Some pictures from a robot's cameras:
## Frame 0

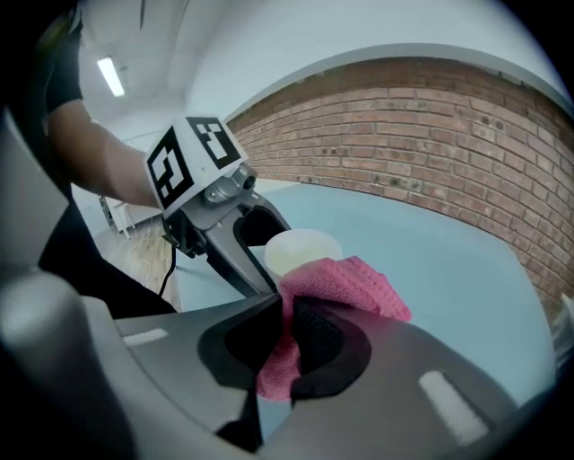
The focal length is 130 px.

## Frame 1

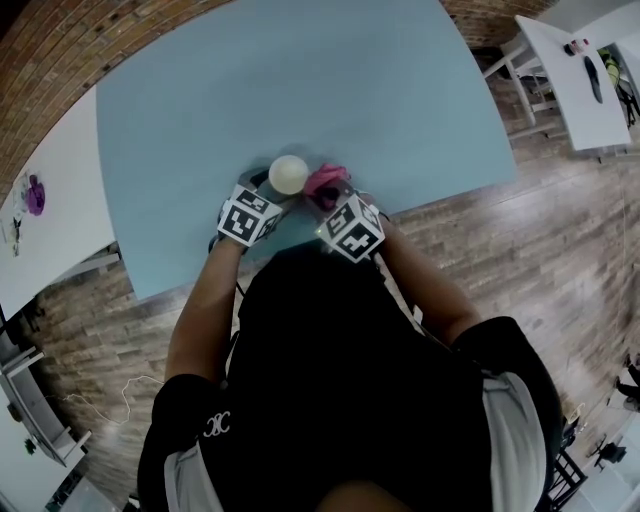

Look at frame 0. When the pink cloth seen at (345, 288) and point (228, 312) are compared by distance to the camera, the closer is point (228, 312).
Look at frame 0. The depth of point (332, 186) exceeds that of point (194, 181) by sixty-nine centimetres.
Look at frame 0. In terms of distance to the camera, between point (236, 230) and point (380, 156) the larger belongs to point (380, 156).
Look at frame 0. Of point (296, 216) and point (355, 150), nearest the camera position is point (296, 216).
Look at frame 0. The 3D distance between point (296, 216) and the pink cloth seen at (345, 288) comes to thirty-six centimetres.
